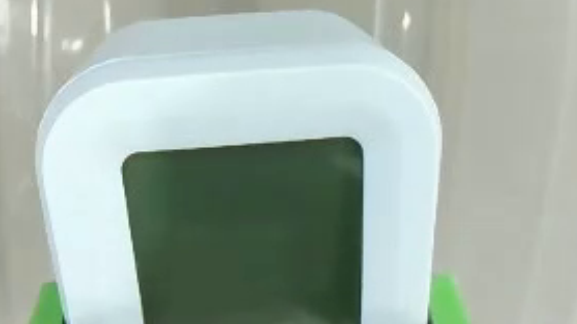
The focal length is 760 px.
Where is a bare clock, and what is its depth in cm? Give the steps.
Location: (239, 273)
Opposite edges: (59, 285), (426, 285)
Size in the image = 426 - 59 = 367 px
Actual size ≈ 6.1 cm
Depth = focal length · actual size / size in the image = 760 · 6.1 / 367 = 12.6 cm
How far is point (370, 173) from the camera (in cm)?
11.6
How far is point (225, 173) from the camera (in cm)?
11.5
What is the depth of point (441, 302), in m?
0.130
